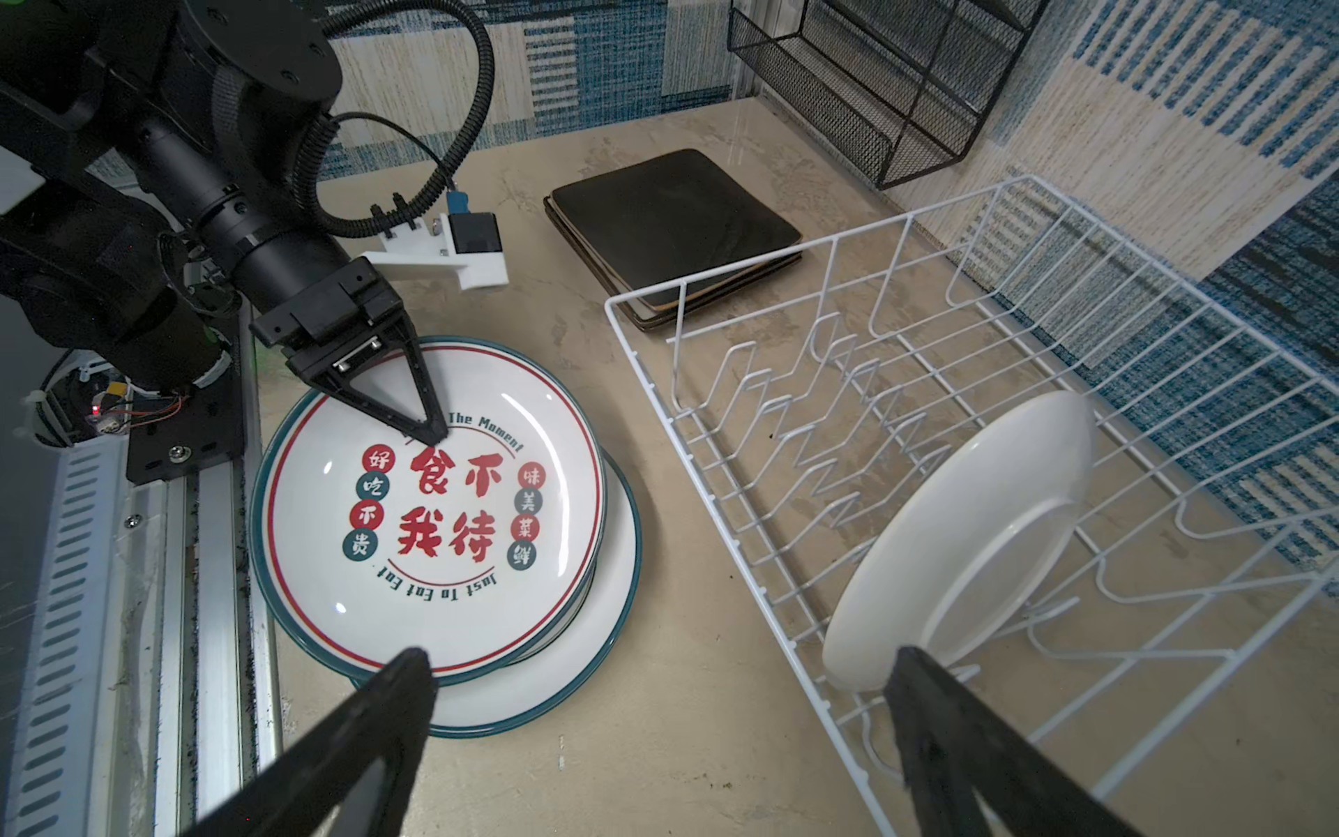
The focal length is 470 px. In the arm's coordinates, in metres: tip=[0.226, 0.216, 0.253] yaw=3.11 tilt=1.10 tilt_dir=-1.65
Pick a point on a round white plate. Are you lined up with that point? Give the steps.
Round white plate: pixel (969, 547)
Spot straight below the gripper: (623, 748)
Error right in the picture ≈ 0.145 m
Error up in the picture ≈ 0.062 m
Picture right, in the arm's axes = (cos(yaw), sin(yaw)) = (cos(3.11), sin(3.11)) = (-1.000, 0.032)
Picture up, in the arm's axes = (-sin(yaw), cos(yaw)) = (-0.032, -1.000)
Move = error right × picture right + error up × picture up = 0.145 × (-1.000, 0.032) + 0.062 × (-0.032, -1.000) = (-0.147, -0.057) m
Target = tip + move = (0.226, 0.216) + (-0.147, -0.057) = (0.079, 0.159) m
Distance to move = √((-0.147)² + (-0.057)²) = 0.158 m
Lined up (within 0.02 m)? 0.158 ≥ 0.02, so no
